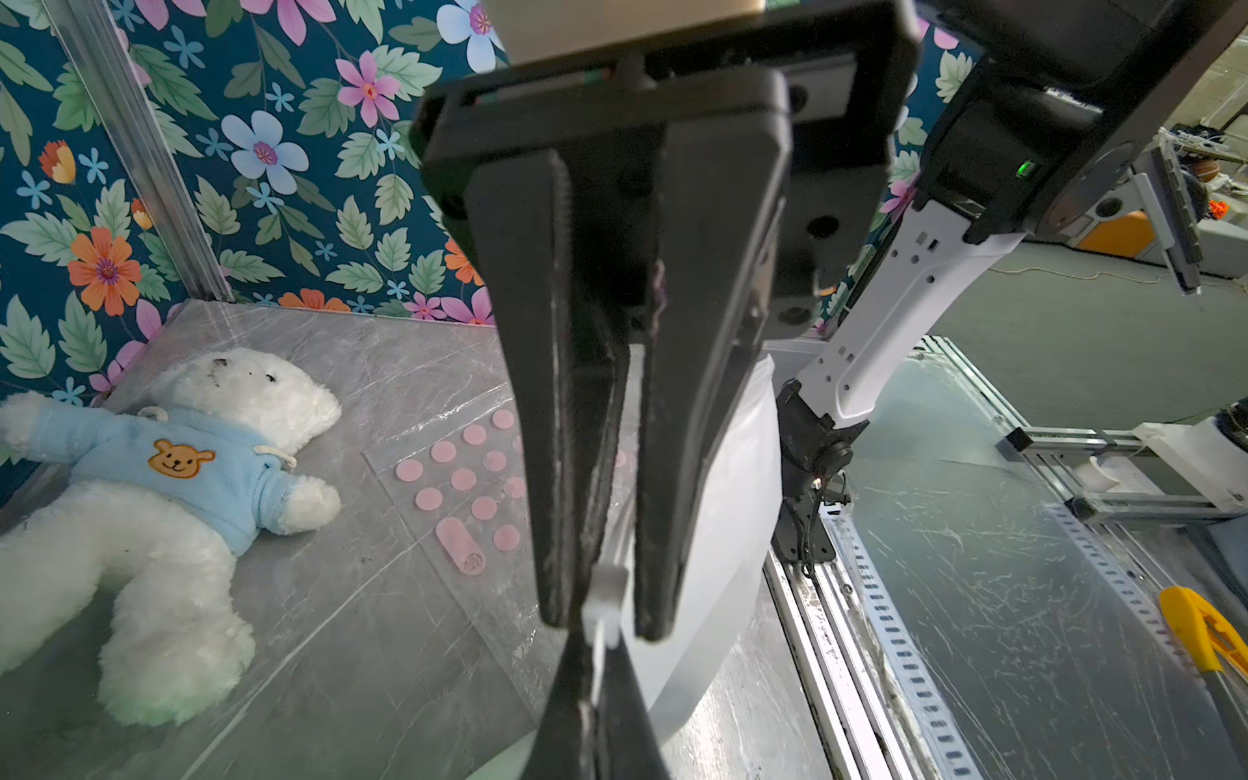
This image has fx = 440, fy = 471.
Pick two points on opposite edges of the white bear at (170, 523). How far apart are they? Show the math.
Physical span ≈ 28.2 cm
Edge pixels: (170, 369), (170, 721)
Span in the image = 721 − 369 = 352 px
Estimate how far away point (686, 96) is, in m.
0.070
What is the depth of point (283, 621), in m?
0.362
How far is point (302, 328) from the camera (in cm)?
58.7
